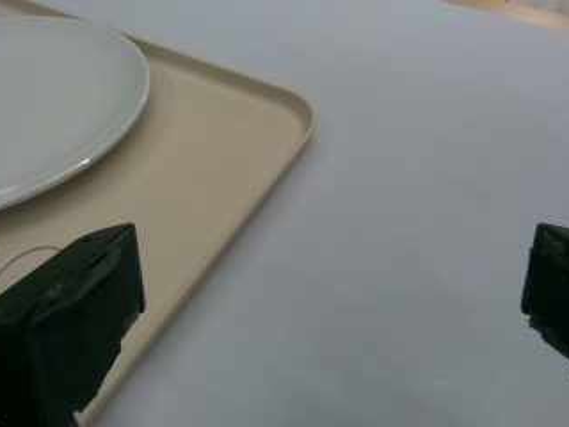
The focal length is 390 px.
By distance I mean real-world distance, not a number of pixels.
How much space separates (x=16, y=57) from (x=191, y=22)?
0.452 ft

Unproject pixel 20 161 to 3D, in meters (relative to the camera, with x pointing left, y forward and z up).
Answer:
(0.153, 0.229, 0.031)

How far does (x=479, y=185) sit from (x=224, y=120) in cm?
16.3

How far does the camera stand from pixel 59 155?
232 millimetres

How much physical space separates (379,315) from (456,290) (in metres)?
0.041

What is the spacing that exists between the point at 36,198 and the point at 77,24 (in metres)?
0.167

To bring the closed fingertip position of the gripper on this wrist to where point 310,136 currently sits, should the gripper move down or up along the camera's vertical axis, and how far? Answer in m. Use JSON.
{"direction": "up", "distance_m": 0.054}

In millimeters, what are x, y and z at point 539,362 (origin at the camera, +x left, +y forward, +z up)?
(-110, 161, -64)

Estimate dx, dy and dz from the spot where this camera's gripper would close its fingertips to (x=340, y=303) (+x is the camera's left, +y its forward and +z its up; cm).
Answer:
(-1.3, 6.6, -3.5)

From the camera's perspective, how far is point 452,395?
6.01 inches

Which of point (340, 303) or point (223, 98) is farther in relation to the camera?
point (223, 98)

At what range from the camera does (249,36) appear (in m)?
0.330

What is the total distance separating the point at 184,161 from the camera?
0.754 ft

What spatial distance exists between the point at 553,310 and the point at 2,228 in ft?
0.763

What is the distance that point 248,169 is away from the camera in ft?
0.741

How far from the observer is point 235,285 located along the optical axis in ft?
0.599

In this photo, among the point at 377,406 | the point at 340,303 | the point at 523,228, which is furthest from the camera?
the point at 523,228

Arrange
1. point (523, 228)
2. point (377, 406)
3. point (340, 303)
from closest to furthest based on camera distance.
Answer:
point (377, 406)
point (340, 303)
point (523, 228)

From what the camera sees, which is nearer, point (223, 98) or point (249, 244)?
point (249, 244)

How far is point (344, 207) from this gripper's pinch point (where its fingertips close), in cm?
10.4

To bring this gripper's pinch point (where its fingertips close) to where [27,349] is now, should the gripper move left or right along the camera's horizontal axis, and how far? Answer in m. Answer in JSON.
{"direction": "left", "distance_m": 0.049}

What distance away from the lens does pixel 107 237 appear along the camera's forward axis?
0.079 meters

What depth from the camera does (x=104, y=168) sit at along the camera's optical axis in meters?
0.226

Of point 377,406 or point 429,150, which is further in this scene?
point 429,150

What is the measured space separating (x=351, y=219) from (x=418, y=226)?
0.036 m

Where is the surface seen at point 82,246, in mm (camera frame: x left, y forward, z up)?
(39, 77, -6)

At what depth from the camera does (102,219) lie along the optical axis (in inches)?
7.98
